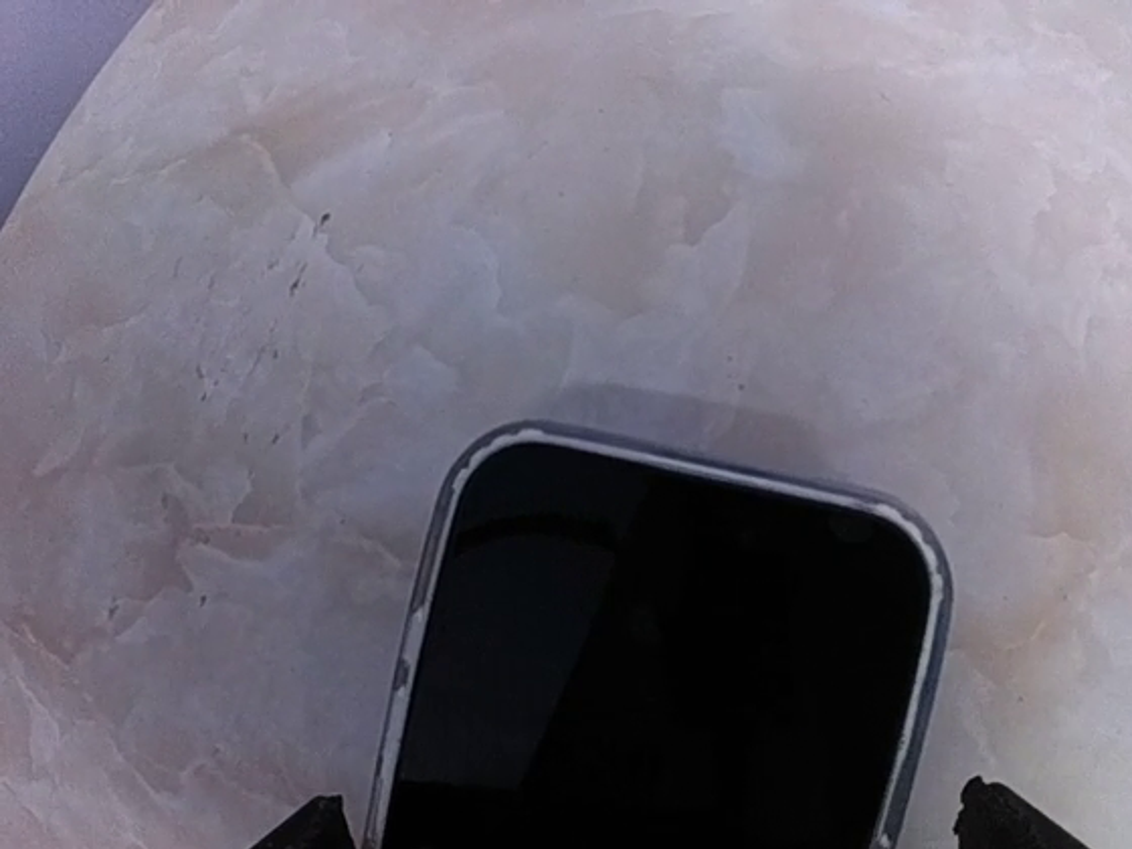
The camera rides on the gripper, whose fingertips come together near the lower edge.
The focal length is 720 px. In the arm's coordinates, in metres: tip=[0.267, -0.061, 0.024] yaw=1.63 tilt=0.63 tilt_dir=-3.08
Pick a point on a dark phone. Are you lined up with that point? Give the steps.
Dark phone: at (657, 730)
Going straight down, the gripper lands at: (657, 832)
Gap right in the picture ~ 0.001 m
Gap up in the picture ~ 0.016 m
Picture right, in the arm's axes = (cos(yaw), sin(yaw)) = (cos(1.63), sin(1.63)) = (-0.059, 0.998)
Picture up, in the arm's axes = (-sin(yaw), cos(yaw)) = (-0.998, -0.059)
Move = gap right * picture right + gap up * picture up = 0.001 * (-0.059, 0.998) + 0.016 * (-0.998, -0.059) = (-0.016, 0.000) m
Target = tip + move = (0.267, -0.061) + (-0.016, 0.000) = (0.251, -0.061) m
Length of the move = sqrt((-0.016)**2 + 0.000**2) = 0.016 m
Lined up (within 0.02 m)? 0.016 < 0.02, so yes
